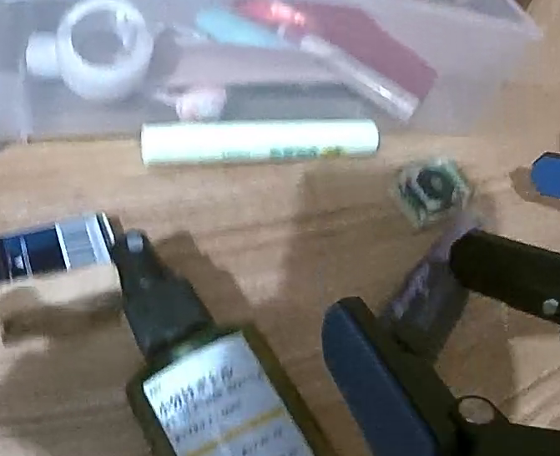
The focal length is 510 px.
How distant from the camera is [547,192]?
21.3 centimetres

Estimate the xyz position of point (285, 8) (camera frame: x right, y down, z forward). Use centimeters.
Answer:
(0.5, -7.7, 17.1)

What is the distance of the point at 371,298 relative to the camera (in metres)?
0.194

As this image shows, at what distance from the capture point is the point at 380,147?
0.247 m

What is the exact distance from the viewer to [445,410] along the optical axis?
81mm

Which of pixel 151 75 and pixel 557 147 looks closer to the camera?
pixel 151 75

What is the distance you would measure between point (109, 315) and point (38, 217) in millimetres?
47

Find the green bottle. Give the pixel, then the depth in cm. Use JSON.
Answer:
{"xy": [219, 427], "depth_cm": 11.0}

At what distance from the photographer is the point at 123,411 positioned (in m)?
0.143

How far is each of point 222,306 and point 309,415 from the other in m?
0.062

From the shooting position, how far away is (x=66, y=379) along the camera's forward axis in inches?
5.59

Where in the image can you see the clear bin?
[2, 91]

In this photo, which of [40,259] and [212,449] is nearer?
[212,449]

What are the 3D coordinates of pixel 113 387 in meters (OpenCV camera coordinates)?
(-0.048, 0.050, 0.146)

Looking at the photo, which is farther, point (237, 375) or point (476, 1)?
point (476, 1)

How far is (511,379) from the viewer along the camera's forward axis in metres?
0.189

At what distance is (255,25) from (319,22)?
2.5 centimetres

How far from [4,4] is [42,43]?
0.021 meters

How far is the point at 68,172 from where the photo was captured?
0.614 ft
